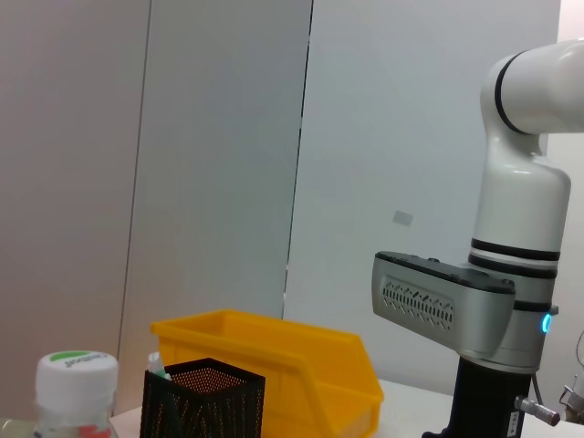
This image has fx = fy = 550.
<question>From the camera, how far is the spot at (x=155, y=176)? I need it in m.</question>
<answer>approx. 0.664 m</answer>
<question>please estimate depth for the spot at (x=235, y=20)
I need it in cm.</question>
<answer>approx. 78.9 cm</answer>
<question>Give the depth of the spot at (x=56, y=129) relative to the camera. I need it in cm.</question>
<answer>approx. 53.7 cm</answer>
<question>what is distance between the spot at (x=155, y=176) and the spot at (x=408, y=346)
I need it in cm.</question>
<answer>approx. 49.7 cm</answer>
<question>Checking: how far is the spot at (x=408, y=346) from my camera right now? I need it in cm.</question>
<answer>approx. 90.2 cm</answer>
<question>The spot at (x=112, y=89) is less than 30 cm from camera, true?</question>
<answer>no</answer>
